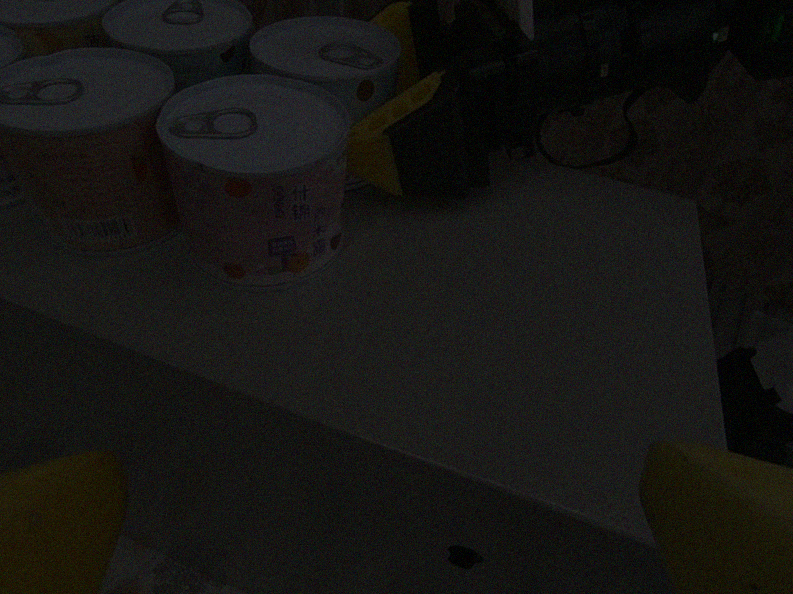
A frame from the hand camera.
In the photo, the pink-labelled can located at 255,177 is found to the left of the gripper.
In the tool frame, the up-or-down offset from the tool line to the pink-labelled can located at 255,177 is 2.5 cm up.
